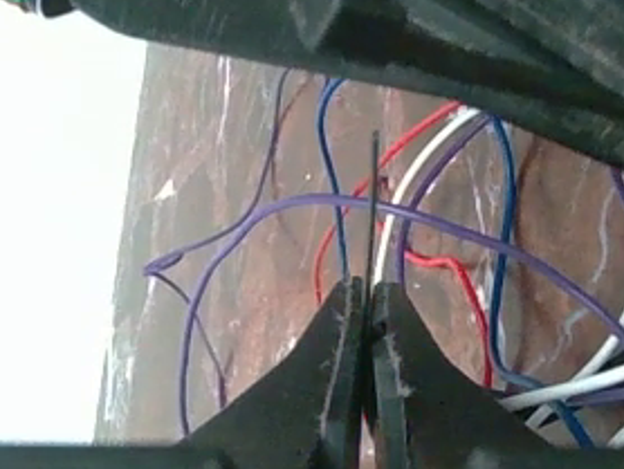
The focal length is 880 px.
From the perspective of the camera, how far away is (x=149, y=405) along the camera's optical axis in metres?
0.49

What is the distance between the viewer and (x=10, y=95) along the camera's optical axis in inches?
26.39

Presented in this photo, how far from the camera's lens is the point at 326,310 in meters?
0.13

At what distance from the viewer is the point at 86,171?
2.241 ft

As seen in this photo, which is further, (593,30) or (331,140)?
(331,140)

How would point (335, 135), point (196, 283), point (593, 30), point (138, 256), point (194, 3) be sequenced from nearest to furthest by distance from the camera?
1. point (593, 30)
2. point (194, 3)
3. point (335, 135)
4. point (196, 283)
5. point (138, 256)

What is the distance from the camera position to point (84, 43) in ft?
2.26

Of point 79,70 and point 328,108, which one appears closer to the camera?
point 328,108

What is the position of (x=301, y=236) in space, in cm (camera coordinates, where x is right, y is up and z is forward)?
(-0.3, -0.1, 29.6)

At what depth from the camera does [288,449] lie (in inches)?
3.17

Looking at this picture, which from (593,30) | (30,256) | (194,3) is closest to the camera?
(593,30)

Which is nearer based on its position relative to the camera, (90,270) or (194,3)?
(194,3)

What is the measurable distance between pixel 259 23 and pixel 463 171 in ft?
0.33

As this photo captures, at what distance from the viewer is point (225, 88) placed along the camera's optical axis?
427mm

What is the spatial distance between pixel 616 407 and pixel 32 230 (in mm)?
587

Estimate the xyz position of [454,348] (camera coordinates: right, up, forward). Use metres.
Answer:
(0.032, -0.025, 0.194)

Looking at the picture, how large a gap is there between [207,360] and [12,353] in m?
0.32

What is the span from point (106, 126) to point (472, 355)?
549 mm

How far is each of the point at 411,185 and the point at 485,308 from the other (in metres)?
0.04

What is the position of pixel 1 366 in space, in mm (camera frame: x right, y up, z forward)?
(-224, -95, 656)

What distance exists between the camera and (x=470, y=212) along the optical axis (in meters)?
0.20

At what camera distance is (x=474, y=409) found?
0.296ft
